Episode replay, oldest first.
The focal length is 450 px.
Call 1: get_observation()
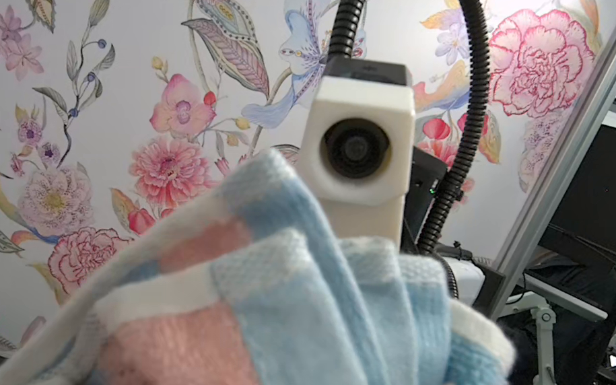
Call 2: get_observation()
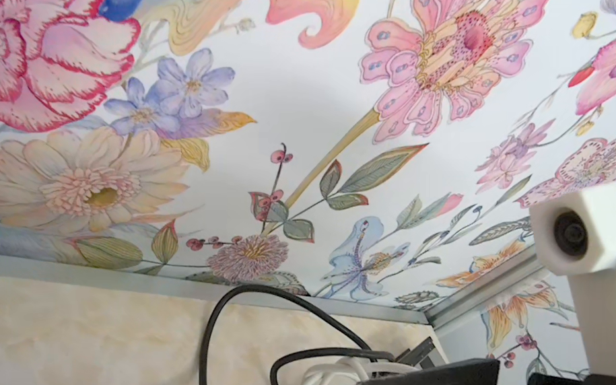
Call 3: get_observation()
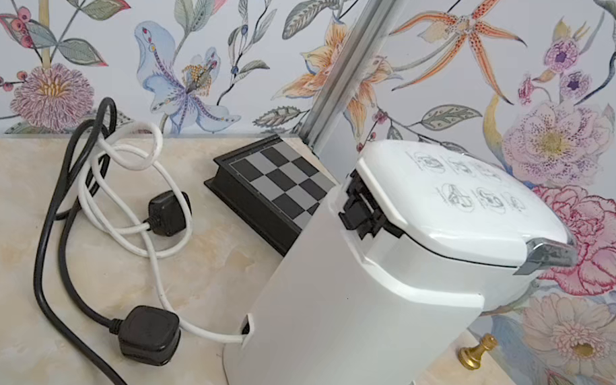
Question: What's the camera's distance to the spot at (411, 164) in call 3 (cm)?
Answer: About 29.9 centimetres

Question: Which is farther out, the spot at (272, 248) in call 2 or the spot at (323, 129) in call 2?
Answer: The spot at (272, 248) in call 2

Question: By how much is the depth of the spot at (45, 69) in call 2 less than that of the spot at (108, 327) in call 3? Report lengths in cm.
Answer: 11.7 centimetres

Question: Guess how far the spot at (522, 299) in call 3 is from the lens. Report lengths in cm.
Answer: About 67.4 centimetres

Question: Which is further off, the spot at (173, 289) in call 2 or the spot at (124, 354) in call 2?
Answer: The spot at (173, 289) in call 2

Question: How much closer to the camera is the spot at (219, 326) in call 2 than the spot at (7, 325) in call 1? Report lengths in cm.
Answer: 29.1 centimetres

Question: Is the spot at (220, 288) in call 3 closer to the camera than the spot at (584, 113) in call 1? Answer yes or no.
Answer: Yes

